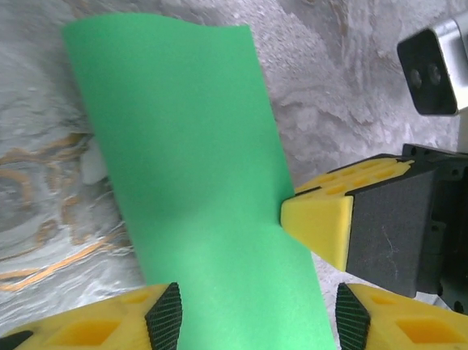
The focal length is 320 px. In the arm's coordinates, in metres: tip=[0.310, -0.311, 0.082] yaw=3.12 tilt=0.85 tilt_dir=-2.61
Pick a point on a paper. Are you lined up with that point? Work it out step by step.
Paper: pixel (202, 181)
Spot straight below the gripper: (167, 261)
Gap right in the image ≈ 0.014 m
Gap up in the image ≈ 0.033 m
Image right, in the arm's axes = (cos(yaw), sin(yaw)) = (cos(3.12), sin(3.12)) = (-1.000, 0.022)
Image up, in the arm's axes = (-sin(yaw), cos(yaw)) = (-0.022, -1.000)
Move = gap right × image right + gap up × image up = 0.014 × (-1.000, 0.022) + 0.033 × (-0.022, -1.000) = (-0.015, -0.033) m
Goal = tip + move = (0.310, -0.311) + (-0.015, -0.033) = (0.295, -0.344) m
Distance to move = √((-0.015)² + (-0.033)²) = 0.036 m
Lined up (within 0.02 m)? 0.036 ≥ 0.02, so no
